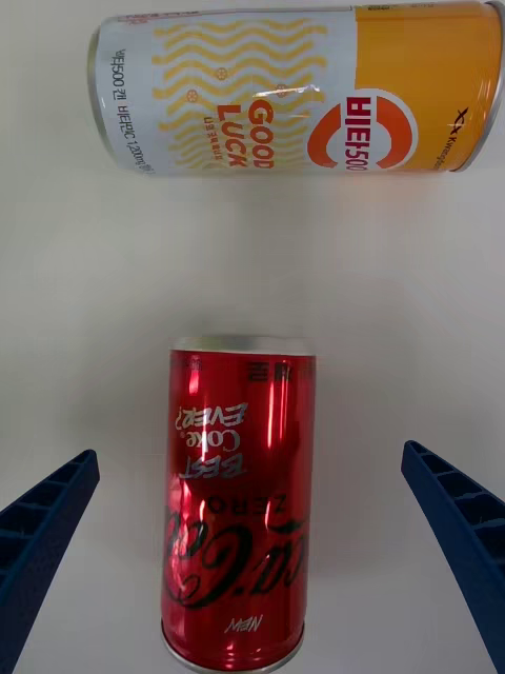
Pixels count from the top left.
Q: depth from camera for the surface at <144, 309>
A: 18.3 cm
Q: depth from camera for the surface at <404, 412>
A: 17.3 cm
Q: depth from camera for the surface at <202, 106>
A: 13.3 cm
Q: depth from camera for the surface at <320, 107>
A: 13.0 cm
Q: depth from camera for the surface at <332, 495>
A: 17.4 cm
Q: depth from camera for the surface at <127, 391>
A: 18.3 cm
